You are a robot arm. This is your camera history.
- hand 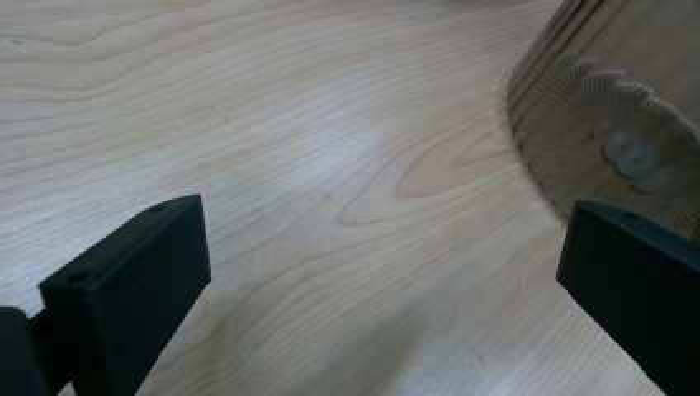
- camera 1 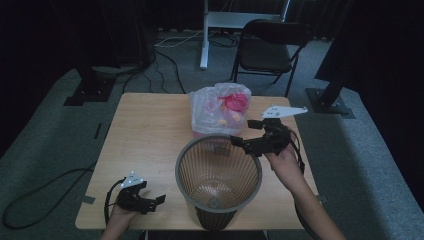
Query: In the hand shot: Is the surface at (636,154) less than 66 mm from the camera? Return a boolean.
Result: false
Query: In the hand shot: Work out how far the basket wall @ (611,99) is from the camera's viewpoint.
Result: 140 mm
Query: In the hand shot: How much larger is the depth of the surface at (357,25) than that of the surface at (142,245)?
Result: 139 mm
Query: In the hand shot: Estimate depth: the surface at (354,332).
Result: 117 mm
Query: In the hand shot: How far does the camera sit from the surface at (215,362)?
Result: 103 mm
